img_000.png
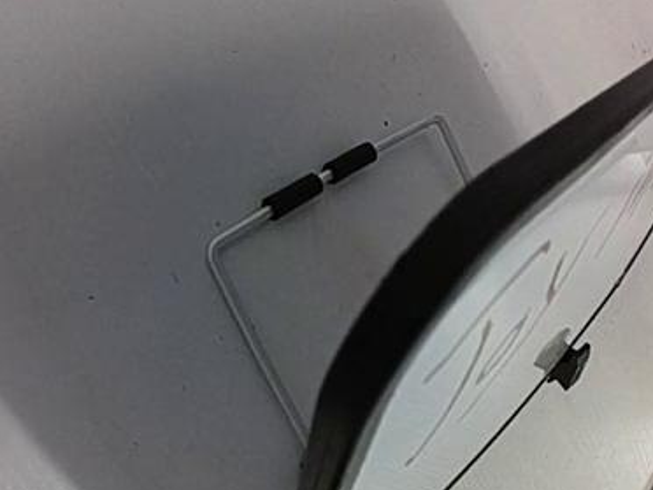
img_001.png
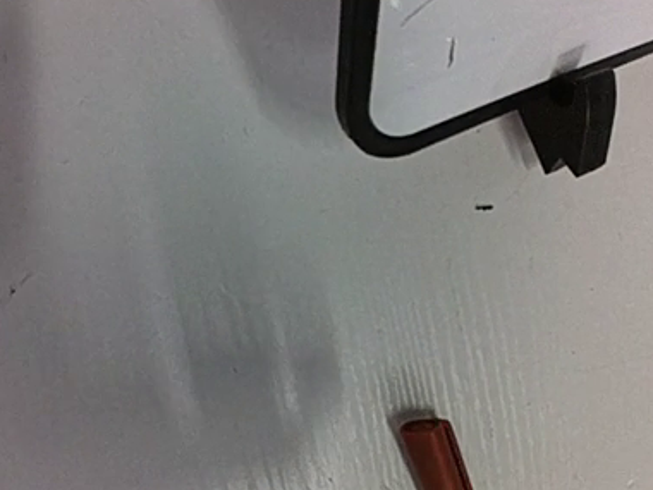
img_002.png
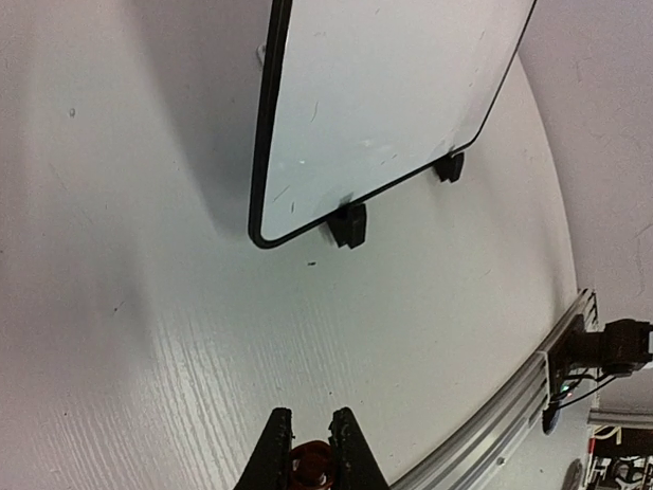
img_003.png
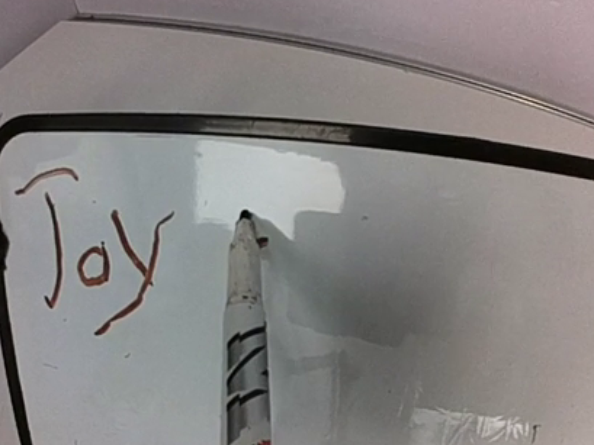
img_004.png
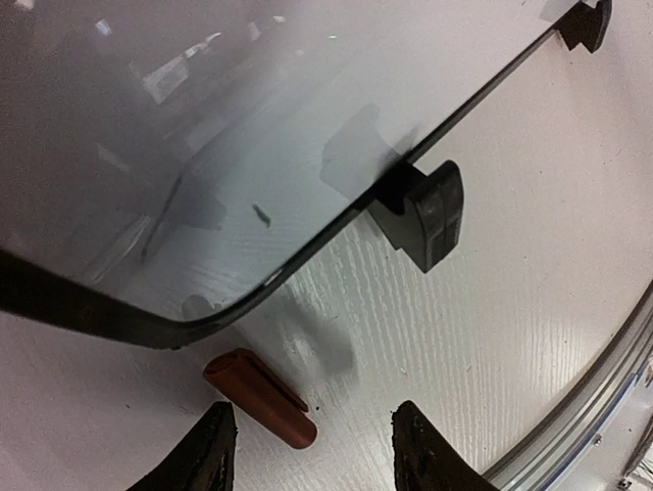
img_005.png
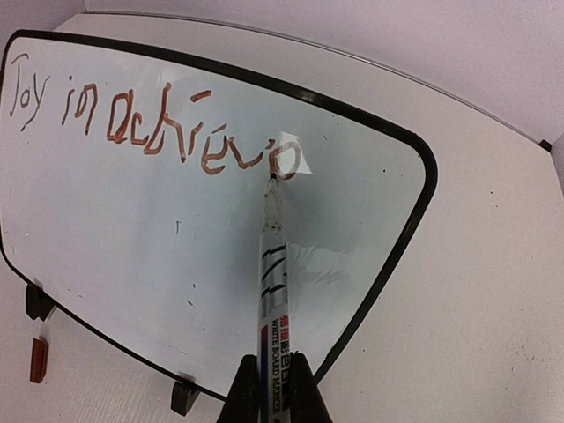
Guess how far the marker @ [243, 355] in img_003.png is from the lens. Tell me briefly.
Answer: Looks like 10.2 cm.
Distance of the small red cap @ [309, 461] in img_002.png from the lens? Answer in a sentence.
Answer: Its depth is about 7.7 cm.
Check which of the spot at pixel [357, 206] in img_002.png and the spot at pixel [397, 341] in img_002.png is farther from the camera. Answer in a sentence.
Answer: The farther one is the spot at pixel [397, 341] in img_002.png.
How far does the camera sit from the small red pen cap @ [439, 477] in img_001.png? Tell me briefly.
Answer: Somewhere near 15.8 cm.
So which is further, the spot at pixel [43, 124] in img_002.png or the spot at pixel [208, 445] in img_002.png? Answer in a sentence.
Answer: The spot at pixel [208, 445] in img_002.png is the more distant one.
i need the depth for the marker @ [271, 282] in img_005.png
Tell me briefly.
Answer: Depth: 10.1 cm.
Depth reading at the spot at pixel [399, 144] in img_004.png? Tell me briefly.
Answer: 6.9 cm from the camera.
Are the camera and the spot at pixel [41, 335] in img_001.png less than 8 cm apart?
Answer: No.
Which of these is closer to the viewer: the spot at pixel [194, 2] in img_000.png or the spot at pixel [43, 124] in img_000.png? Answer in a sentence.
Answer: I'd say the spot at pixel [43, 124] in img_000.png.
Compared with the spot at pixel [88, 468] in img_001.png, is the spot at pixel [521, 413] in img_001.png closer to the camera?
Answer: No.
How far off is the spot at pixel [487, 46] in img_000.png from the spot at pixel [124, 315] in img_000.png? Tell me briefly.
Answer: Roughly 27.7 cm in a straight line.
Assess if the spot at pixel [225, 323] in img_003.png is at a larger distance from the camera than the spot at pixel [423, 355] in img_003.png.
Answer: No.
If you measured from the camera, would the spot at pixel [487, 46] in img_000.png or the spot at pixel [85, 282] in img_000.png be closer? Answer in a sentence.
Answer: It's the spot at pixel [85, 282] in img_000.png.
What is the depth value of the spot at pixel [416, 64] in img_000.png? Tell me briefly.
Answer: Roughly 31.6 cm from the viewpoint.
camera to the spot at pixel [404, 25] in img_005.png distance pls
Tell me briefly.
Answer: Roughly 41.8 cm from the viewpoint.
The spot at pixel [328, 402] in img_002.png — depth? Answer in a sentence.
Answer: Its depth is about 24.4 cm.
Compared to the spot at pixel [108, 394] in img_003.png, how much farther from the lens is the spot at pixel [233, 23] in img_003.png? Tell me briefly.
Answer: 41.4 cm more distance.
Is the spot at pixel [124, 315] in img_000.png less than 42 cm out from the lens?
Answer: Yes.
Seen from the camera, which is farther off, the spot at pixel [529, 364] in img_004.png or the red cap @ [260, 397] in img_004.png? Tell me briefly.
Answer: The spot at pixel [529, 364] in img_004.png, by depth.
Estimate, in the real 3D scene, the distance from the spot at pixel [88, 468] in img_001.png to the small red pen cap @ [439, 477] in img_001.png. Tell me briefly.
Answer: Estimated: 9.7 cm.
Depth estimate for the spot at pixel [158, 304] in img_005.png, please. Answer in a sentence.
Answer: The camera is 17.8 cm from the spot at pixel [158, 304] in img_005.png.
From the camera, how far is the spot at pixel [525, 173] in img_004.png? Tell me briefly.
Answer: Depth: 13.0 cm.
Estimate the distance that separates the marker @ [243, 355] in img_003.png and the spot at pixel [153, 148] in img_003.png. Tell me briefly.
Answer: About 6.7 cm apart.
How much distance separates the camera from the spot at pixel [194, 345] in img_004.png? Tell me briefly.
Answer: Around 9.1 cm.
